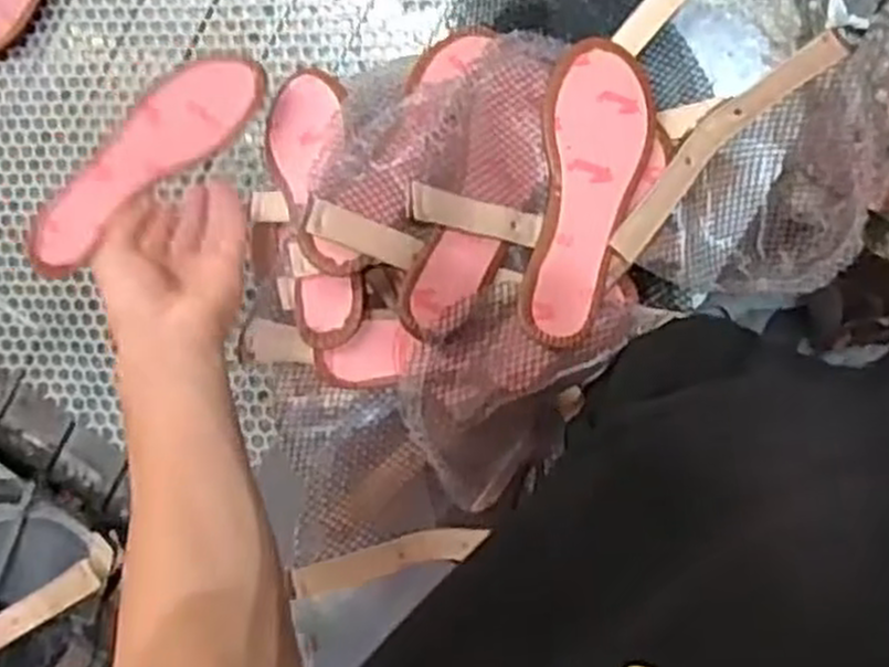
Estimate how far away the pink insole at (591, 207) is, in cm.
63.9
